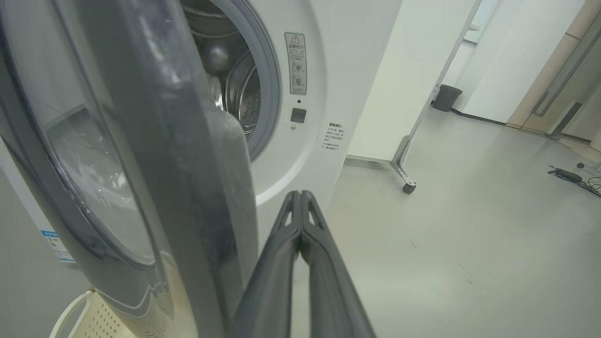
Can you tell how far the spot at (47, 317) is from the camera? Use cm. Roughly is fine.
44 cm
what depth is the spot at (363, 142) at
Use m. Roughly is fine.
1.16 m
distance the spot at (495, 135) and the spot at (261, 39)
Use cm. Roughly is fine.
307 cm
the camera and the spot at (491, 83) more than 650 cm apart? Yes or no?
no
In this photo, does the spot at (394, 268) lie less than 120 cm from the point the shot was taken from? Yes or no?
yes
